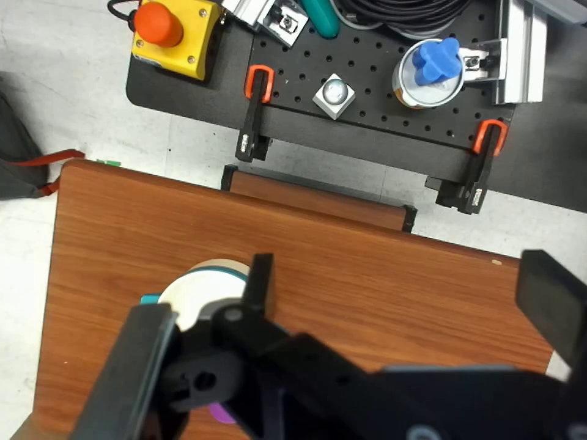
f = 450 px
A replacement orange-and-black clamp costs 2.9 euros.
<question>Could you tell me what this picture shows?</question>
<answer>A gripper hangs over a wooden table beside a black work surface holding clamps, coiled cable and a yellow box with a red button.</answer>
<question>What is the Euclidean distance between the point at 201,291 and the spot at 573,153?</question>
<answer>roughly 44.5 cm</answer>
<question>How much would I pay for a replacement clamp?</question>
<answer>A replacement clamp costs 2.9 euros.</answer>
<question>Compute the depth of the point at 201,291 in camera coordinates.</question>
<answer>roughly 46.8 cm</answer>
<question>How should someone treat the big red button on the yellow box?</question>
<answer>Press it only to stop things.</answer>
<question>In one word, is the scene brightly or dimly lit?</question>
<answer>Brightly</answer>
